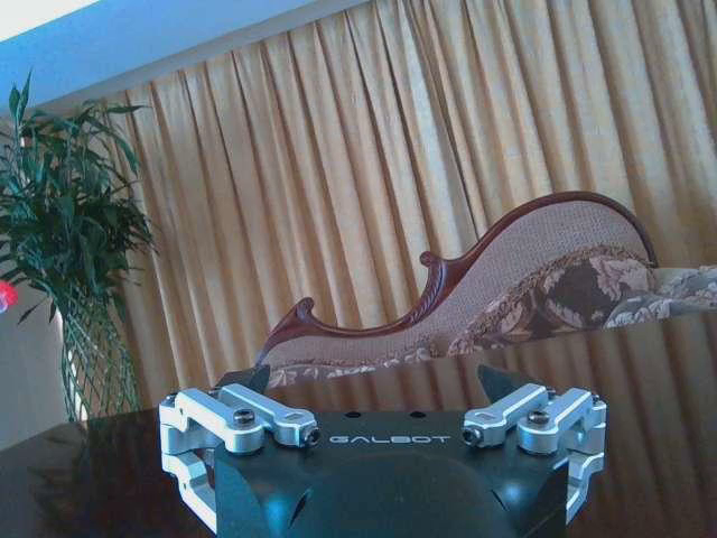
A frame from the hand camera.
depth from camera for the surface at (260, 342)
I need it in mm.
I'd say 2570 mm.
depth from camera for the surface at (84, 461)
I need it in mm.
I'd say 537 mm.
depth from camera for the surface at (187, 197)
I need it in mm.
I'd say 2627 mm.
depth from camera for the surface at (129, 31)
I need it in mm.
I'd say 2030 mm.
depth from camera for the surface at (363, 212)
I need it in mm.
I'd say 2411 mm.
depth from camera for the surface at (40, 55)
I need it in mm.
I'd say 2038 mm.
